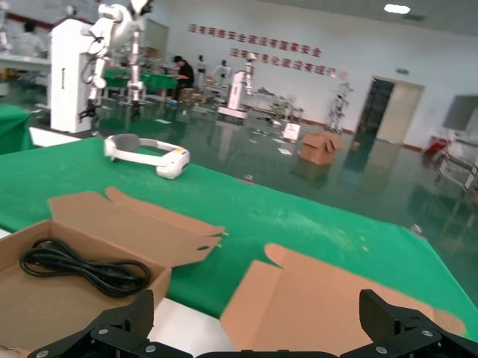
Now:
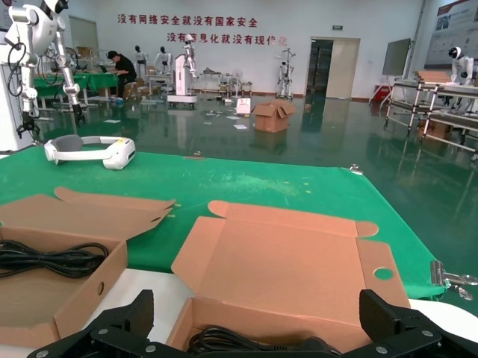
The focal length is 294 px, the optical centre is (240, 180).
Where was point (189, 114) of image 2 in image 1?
[235, 128]
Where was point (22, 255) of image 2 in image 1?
[66, 258]
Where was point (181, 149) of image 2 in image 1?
[221, 161]
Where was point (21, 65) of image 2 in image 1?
[97, 56]
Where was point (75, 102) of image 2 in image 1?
[136, 98]
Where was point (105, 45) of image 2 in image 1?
[172, 50]
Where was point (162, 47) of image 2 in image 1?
[224, 60]
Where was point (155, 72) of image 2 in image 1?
[212, 83]
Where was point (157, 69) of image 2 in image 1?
[215, 80]
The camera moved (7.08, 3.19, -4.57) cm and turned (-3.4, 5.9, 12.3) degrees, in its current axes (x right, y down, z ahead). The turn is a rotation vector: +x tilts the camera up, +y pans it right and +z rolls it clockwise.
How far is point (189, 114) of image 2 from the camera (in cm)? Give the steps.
In image 1: (235, 128)
Lens distortion: small
Without the rotation = (235, 128) rotated by (3.4, -5.9, -12.3) degrees = (191, 115)
Disparity in x = 191 − 189 = 2 px, too small to triangulate
Depth ≈ 515.7 cm
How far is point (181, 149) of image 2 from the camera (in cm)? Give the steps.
In image 1: (221, 161)
Lens distortion: small
Without the rotation = (221, 161) rotated by (3.4, -5.9, -12.3) degrees = (185, 151)
Disparity in x = 185 − 181 = 4 px, too small to triangulate
Depth ≈ 340.4 cm
